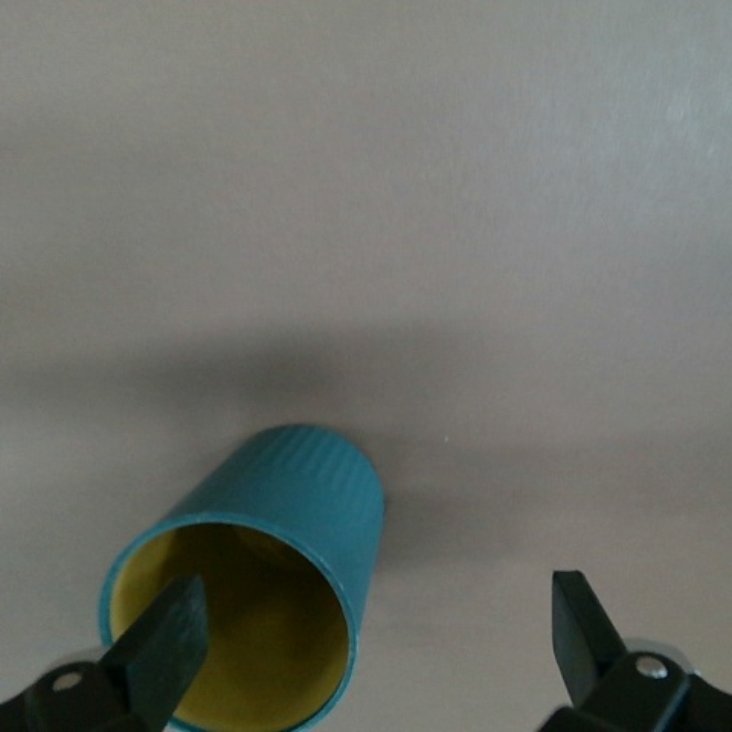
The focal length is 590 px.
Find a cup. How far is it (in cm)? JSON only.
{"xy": [278, 532], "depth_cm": 17.3}
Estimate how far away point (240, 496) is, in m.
0.185
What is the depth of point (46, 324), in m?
0.264
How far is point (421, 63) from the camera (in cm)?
23.3
